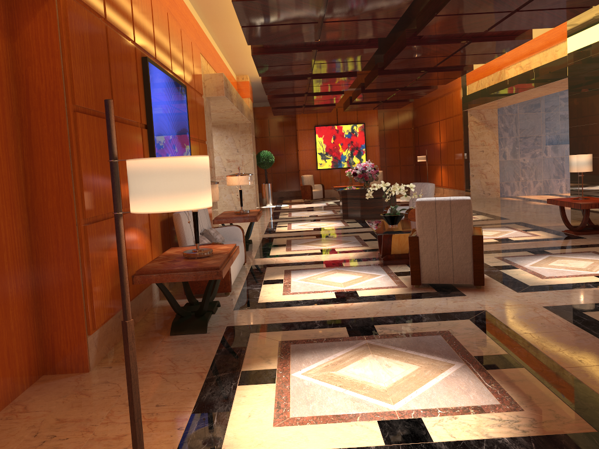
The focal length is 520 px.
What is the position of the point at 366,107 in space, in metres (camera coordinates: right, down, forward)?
(2.41, -3.46, 18.69)

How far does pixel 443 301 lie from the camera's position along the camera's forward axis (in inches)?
195

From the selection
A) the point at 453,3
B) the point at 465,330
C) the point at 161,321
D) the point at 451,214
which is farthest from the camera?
the point at 453,3

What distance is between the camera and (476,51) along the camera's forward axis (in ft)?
31.7

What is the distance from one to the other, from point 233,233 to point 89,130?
11.8 feet

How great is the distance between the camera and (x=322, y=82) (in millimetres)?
12166

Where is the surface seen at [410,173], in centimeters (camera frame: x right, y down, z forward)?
(492, -132, 2286)

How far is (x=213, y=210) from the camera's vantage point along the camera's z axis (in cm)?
971

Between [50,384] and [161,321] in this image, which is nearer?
[50,384]

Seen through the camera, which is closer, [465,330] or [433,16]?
[465,330]

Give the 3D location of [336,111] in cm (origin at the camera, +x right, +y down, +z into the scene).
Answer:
(144, -365, 2046)

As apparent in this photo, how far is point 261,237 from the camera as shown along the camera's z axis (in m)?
10.3

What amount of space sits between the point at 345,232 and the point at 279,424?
7438 mm

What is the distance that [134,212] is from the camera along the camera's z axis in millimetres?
1849

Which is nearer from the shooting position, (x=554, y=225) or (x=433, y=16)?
(x=433, y=16)

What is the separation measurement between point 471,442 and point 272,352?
5.58ft

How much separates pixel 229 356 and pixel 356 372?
3.23 feet

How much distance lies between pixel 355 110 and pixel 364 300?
48.9ft

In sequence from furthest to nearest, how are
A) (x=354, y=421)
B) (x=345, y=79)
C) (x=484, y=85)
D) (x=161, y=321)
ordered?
(x=484, y=85), (x=345, y=79), (x=161, y=321), (x=354, y=421)

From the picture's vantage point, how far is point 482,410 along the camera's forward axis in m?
2.80

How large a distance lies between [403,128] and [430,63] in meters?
12.3

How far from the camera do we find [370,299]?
16.9ft

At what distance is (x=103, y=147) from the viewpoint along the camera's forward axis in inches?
162
